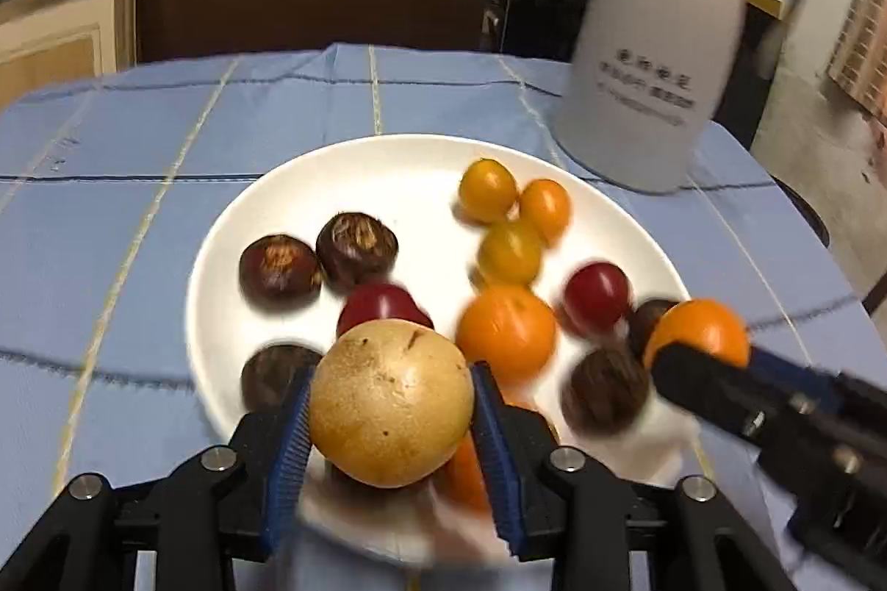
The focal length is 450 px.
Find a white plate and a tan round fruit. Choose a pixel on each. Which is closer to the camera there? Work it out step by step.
White plate: at (280, 190), depth: about 25.3 cm
Tan round fruit: at (389, 404), depth: about 9.4 cm
Comparison: 9.4 < 25.3
Closer: tan round fruit
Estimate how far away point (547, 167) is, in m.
0.289
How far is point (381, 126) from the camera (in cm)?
37.4
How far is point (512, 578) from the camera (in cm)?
14.4
